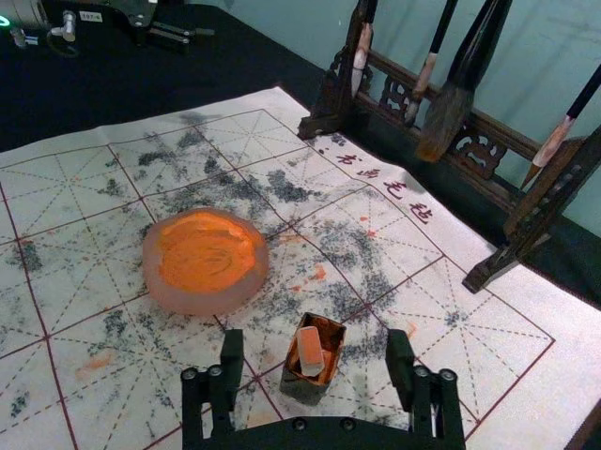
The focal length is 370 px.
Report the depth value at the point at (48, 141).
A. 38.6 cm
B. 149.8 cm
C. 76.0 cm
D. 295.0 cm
A
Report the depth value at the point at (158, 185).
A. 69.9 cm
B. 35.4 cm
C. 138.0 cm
B
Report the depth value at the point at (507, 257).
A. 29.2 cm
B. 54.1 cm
A
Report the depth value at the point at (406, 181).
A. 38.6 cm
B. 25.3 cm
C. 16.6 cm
A
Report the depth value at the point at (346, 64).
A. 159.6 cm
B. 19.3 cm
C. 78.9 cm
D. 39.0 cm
D
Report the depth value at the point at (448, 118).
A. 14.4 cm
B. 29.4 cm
B
